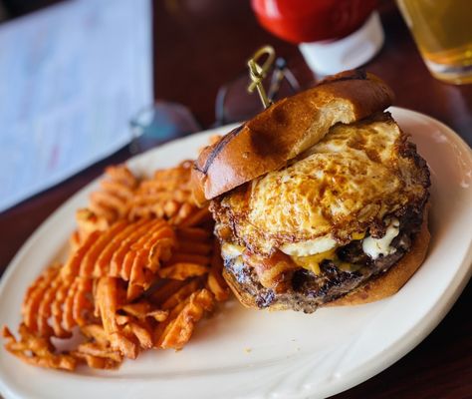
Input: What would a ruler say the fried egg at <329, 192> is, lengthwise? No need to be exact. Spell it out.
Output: Nine centimetres.
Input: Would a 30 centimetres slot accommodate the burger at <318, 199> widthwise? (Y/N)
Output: Y.
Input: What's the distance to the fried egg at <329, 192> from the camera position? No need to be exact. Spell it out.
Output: Forty-three centimetres.
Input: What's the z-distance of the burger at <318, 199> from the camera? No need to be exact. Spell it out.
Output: Forty-four centimetres.
